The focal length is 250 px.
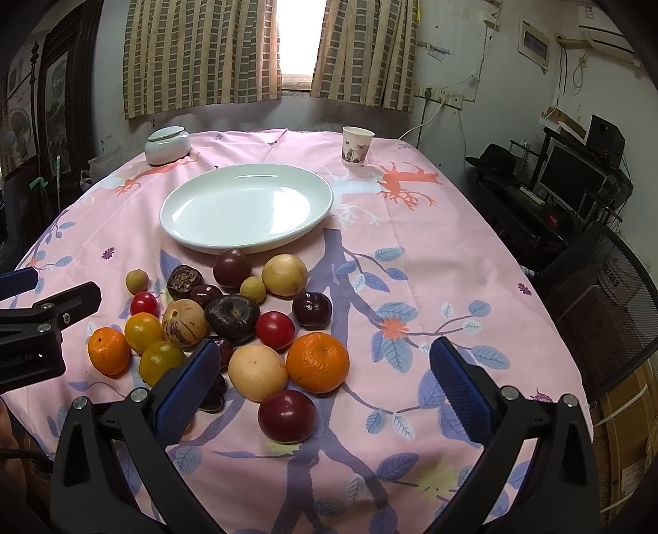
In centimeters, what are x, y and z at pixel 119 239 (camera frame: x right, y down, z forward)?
(-31.7, -4.5, 29.3)

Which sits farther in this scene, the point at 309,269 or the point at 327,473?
the point at 309,269

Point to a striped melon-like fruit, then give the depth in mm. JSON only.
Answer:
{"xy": [184, 323], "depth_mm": 176}

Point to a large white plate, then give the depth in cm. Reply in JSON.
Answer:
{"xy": [247, 207], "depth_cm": 36.2}

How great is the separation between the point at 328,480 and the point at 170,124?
157.2 centimetres

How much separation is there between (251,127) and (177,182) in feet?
2.892

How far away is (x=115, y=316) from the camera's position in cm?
19.9

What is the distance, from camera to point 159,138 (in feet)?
1.601

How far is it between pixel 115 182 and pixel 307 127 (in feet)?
3.097

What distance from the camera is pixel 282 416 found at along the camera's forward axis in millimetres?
135

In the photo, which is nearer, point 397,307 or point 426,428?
point 426,428

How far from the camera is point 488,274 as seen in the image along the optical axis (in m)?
0.287

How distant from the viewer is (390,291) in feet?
0.862

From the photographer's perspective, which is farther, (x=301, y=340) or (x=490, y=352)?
(x=490, y=352)

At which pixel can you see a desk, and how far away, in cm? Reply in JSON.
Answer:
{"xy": [432, 254], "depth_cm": 30.5}

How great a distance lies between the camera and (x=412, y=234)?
0.339 meters

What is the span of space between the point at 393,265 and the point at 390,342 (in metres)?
0.105

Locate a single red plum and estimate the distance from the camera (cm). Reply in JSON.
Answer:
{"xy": [287, 415], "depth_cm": 13.6}

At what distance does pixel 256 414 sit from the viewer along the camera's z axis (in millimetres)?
159

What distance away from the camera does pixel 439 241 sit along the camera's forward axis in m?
0.328

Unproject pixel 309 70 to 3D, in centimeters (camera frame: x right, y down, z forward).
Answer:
(-8.1, -96.6, 95.2)
